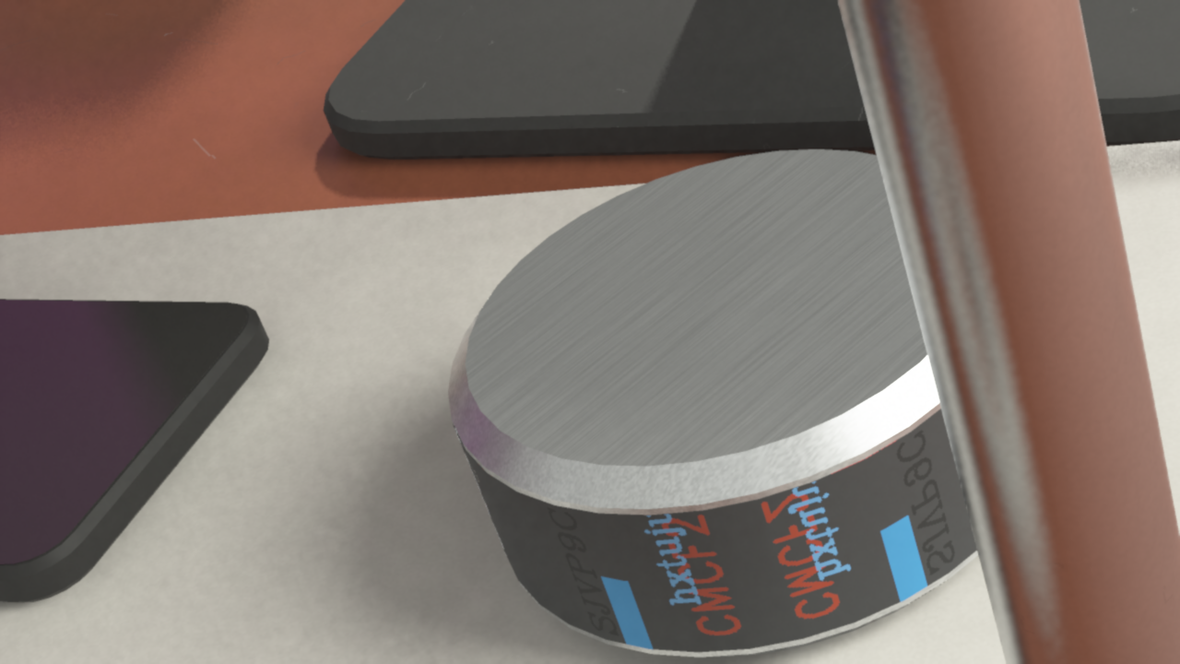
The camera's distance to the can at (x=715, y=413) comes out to 29.7 centimetres.
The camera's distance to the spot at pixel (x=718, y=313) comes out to 31.7 centimetres.
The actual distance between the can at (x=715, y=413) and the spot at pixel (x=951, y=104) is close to 11.4 centimetres.
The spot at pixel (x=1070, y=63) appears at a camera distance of 19.0 centimetres.
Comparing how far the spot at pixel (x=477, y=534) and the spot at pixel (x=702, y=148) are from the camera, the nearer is the spot at pixel (x=477, y=534).
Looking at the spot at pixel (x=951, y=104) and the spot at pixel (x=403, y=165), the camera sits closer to the spot at pixel (x=951, y=104).
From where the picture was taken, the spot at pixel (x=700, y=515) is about 29.0 centimetres away.
